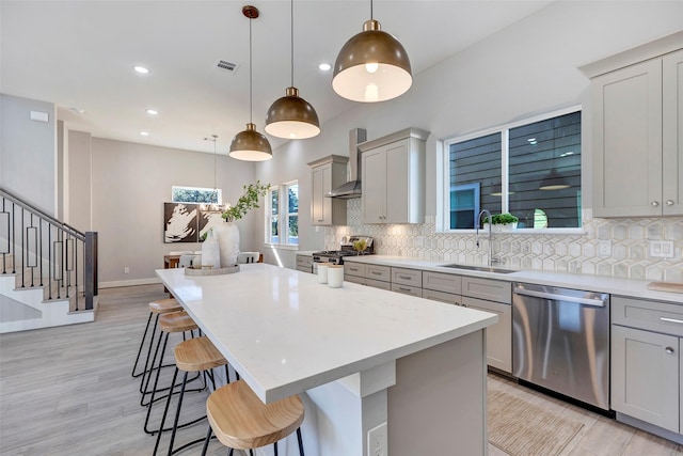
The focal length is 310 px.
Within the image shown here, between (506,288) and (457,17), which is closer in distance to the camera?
(506,288)

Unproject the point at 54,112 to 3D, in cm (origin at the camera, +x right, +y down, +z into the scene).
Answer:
(-466, -187, 503)

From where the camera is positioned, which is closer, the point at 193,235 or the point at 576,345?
the point at 576,345

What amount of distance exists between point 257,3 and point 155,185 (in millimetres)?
6186

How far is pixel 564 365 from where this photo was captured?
2.24m

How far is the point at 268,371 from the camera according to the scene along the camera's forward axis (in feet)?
2.73

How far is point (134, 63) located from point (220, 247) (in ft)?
9.45

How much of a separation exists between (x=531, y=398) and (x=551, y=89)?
2657mm

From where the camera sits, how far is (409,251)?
4184mm

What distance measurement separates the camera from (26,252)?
4.79m

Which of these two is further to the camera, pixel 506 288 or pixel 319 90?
pixel 319 90

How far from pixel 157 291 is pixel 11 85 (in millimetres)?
4165

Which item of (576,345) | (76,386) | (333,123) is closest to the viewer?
(576,345)

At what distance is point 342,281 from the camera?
2037 millimetres

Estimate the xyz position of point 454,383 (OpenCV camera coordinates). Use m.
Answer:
(0.47, 0.65, 1.28)

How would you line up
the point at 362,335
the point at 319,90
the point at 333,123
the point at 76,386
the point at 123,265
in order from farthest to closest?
the point at 123,265 > the point at 333,123 > the point at 319,90 > the point at 76,386 > the point at 362,335

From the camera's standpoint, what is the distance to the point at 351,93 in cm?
186

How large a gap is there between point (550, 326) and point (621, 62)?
1922mm

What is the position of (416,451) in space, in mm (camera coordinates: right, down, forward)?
(279, 827, 1147)

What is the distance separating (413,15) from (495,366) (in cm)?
330

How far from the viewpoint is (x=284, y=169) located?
718 cm

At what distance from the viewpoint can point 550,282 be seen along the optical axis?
2.28m

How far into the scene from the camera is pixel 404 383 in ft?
3.65
